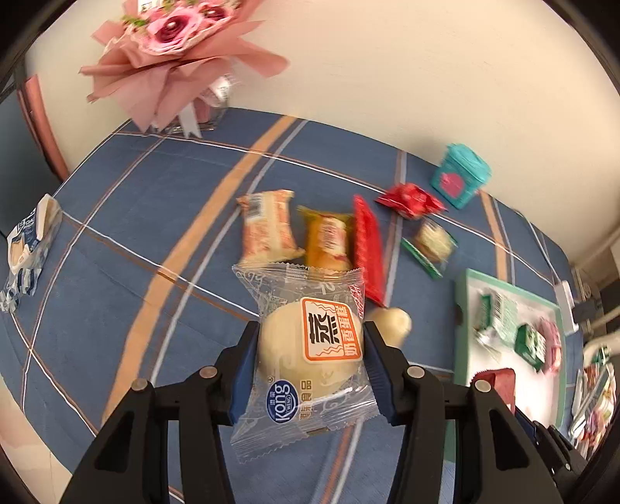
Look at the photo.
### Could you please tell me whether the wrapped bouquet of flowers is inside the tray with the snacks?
No, the bouquet is standing at the back of the table.

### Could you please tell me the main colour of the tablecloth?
The tablecloth is mainly dark blue.

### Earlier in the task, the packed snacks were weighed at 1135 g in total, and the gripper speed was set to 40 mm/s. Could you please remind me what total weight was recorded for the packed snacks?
The total weight recorded for the packed snacks was 1135 g.

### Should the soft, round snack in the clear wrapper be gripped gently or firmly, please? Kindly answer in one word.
Gently

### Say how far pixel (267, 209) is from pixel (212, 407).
21.6 cm or so.

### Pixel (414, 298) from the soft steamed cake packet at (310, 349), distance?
About 20.6 cm apart.

